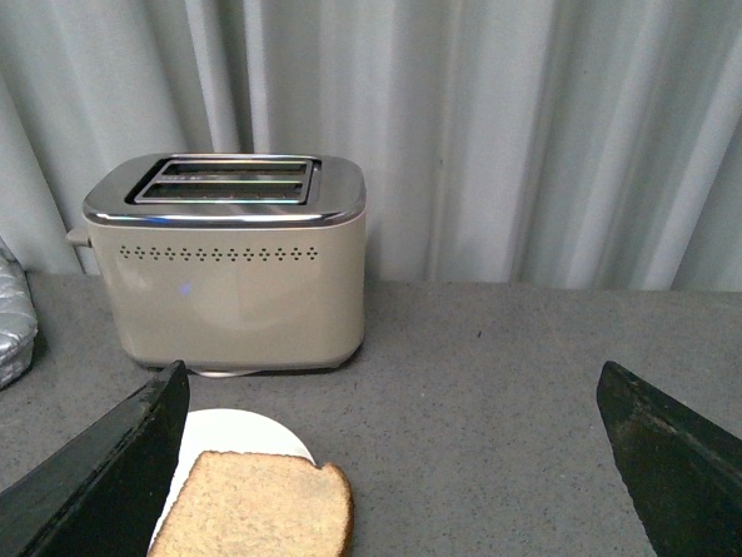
Left of the end effector or right of it, where's the bread?
Left.
Along the gripper's pointing direction, would the bread lie beyond a 23 cm advance? True or false?
False.
